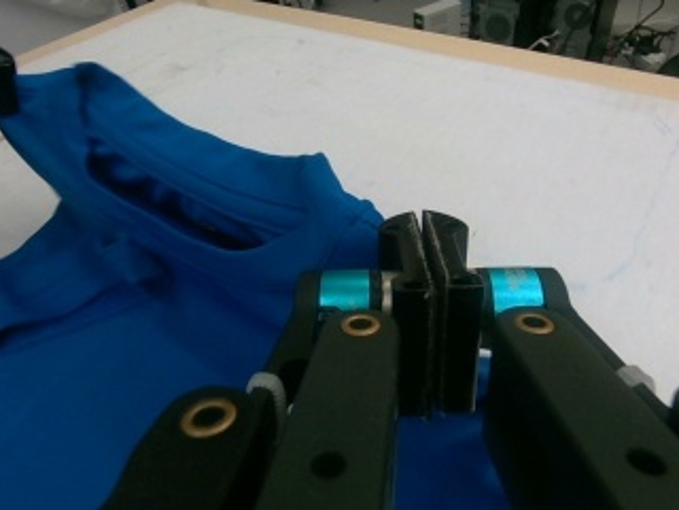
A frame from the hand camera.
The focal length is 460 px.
**Report the point-to-point distance between point <168, 368> and the blue fabric located at <134, 319>.**
Approximately 1.5 inches.

**Who's farther from the camera here, point <3, 319> or point <321, 417>?**
Point <3, 319>.

**depth of point <296, 222>**
Approximately 6.0 inches.

**Length of the straight line joining point <610, 113> and point <296, 222>?**
Approximately 10.7 inches.

**i need the depth for the blue fabric located at <134, 319>**
Approximately 9.2 inches.

**What is the distance between the camera and point <474, 277>?**
Approximately 3.2 inches.

